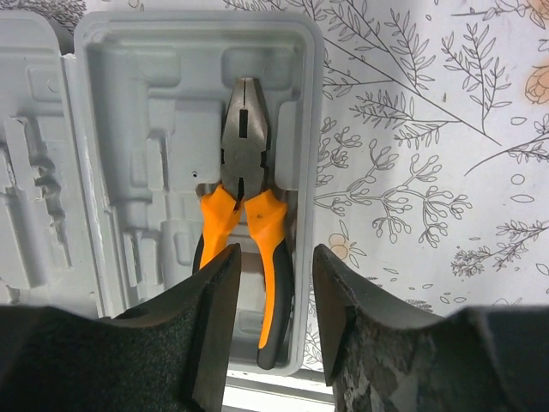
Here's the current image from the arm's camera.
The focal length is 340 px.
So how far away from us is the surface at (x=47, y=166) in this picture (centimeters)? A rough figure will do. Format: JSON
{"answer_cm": 20}
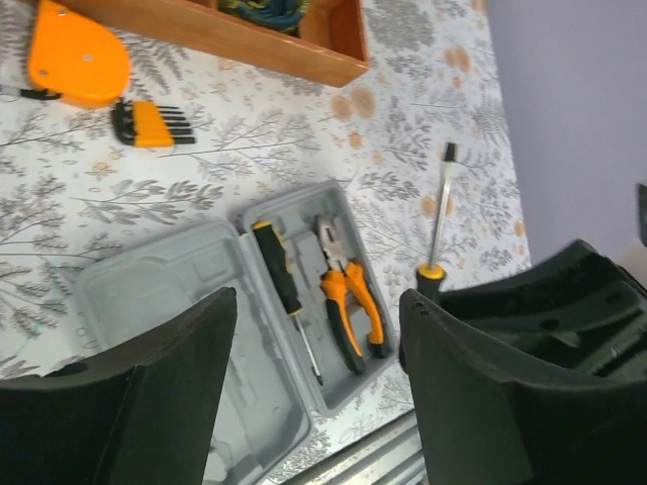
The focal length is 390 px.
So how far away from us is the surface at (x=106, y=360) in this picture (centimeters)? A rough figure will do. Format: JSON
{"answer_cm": 8}
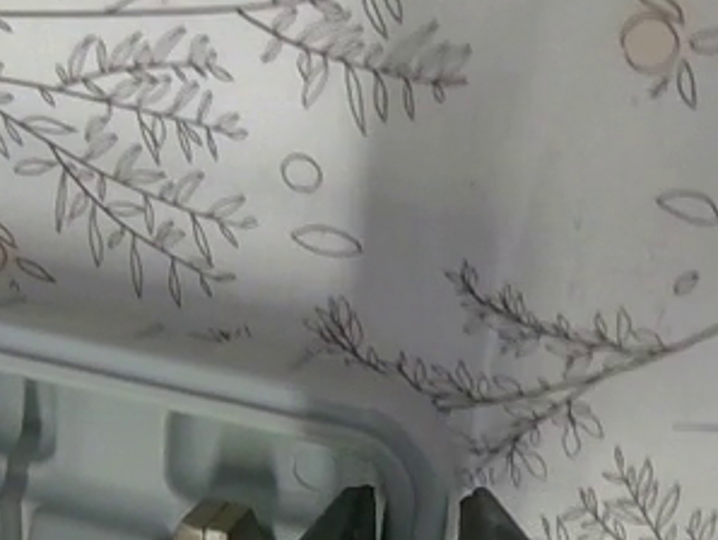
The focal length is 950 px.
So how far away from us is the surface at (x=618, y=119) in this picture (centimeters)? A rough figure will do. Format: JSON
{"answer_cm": 13}
